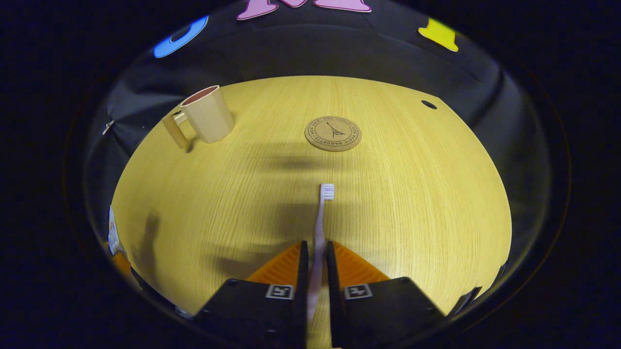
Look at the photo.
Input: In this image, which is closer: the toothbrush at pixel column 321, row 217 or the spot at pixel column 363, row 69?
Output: the toothbrush at pixel column 321, row 217
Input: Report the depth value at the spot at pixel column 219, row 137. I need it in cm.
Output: 24 centimetres
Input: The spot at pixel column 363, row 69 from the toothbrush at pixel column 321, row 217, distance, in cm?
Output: 50 centimetres
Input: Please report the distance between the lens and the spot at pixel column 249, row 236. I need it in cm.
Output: 16 centimetres
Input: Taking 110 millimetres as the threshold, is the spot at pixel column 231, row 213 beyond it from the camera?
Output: yep
